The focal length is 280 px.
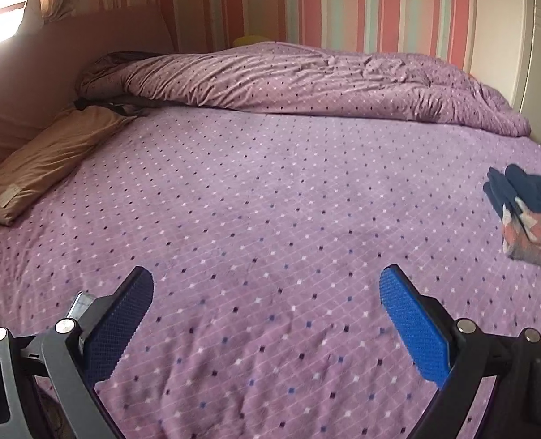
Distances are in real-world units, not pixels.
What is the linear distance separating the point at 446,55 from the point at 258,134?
1.634m

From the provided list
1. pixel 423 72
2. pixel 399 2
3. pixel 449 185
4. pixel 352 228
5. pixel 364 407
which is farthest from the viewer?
pixel 399 2

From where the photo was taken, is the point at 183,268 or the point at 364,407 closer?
the point at 364,407

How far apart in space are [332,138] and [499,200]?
509 mm

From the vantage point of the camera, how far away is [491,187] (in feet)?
1.715

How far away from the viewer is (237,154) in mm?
742

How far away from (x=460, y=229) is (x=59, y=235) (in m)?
0.876

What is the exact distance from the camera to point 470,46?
1269mm

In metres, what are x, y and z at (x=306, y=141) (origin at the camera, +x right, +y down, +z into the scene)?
(0.106, -0.227, 0.784)

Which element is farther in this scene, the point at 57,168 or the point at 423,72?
the point at 423,72

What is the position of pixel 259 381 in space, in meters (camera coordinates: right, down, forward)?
(-0.013, 0.214, 0.320)

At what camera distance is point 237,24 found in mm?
1554

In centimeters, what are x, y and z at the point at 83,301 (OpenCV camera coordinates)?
(-31.2, 14.8, 37.8)

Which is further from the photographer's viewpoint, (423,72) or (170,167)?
(423,72)

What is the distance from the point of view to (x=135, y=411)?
0.279 metres

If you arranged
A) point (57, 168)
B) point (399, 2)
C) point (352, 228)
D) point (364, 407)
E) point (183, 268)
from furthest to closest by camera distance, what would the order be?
1. point (399, 2)
2. point (57, 168)
3. point (352, 228)
4. point (183, 268)
5. point (364, 407)

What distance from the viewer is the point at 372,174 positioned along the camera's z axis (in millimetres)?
651

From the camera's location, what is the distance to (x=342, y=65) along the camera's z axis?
0.975m

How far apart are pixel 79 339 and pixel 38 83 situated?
1326mm

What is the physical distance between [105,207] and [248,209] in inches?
13.40

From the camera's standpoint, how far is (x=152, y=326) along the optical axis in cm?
36.6

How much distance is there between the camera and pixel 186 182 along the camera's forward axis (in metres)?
0.650

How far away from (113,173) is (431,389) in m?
0.862
